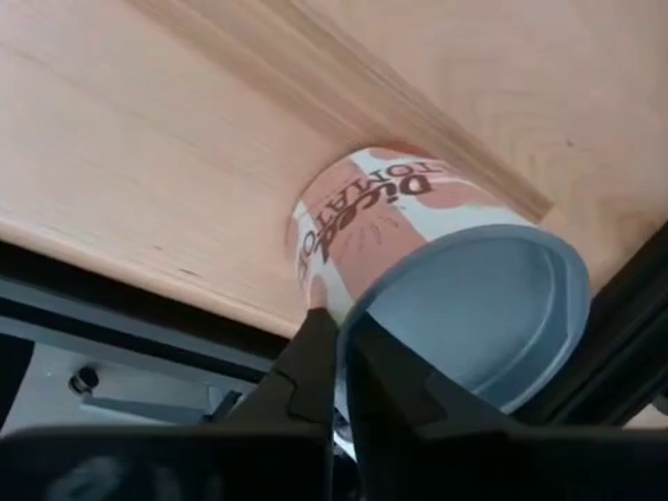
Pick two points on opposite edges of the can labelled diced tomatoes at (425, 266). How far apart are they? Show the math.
True size ≈ 8.5 cm
Edges: (294, 210), (580, 334)
Apparent size = √((580 − 294)² + (334 − 210)²) = 312 px
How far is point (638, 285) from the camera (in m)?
0.196
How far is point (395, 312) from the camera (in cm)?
12.0
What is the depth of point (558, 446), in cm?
3.4
